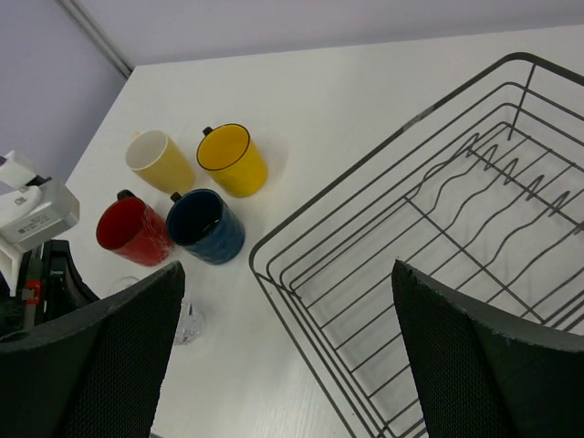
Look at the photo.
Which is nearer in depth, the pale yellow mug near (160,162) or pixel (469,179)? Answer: pixel (469,179)
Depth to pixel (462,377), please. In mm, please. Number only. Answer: 86
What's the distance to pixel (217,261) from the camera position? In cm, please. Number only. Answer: 52.4
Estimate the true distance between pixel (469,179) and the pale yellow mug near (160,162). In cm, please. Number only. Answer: 44.4
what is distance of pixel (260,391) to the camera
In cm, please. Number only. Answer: 43.3
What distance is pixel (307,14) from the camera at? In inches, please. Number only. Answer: 25.8
